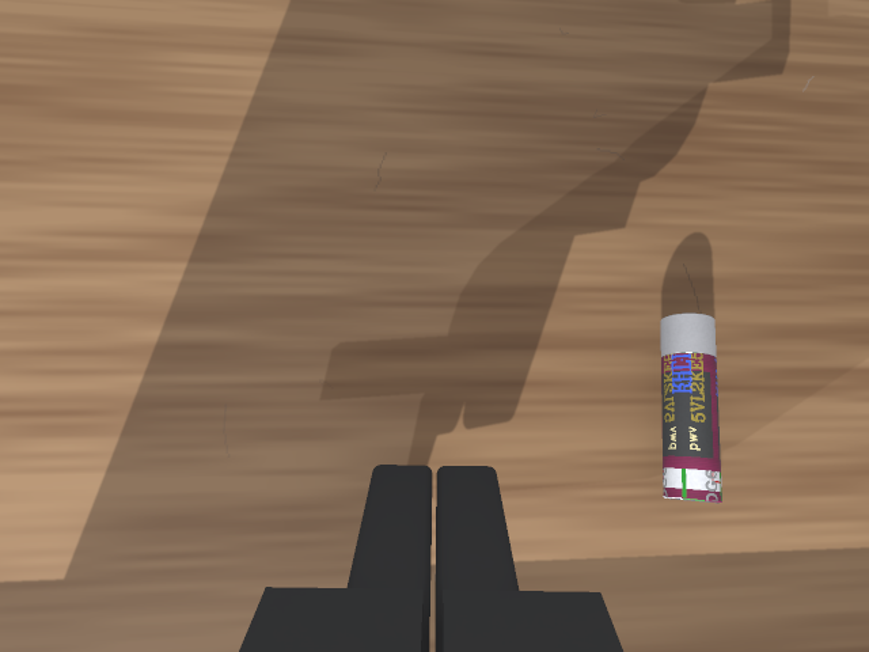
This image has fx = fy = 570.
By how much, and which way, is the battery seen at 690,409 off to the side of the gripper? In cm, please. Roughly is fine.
7 cm to the right
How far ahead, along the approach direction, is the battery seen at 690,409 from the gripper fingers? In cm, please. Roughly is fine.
2 cm
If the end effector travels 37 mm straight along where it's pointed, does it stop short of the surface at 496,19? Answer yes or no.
Yes
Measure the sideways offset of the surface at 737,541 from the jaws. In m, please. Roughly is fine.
0.08 m to the right
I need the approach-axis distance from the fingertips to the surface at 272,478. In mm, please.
12 mm
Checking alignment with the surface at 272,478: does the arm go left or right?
Left
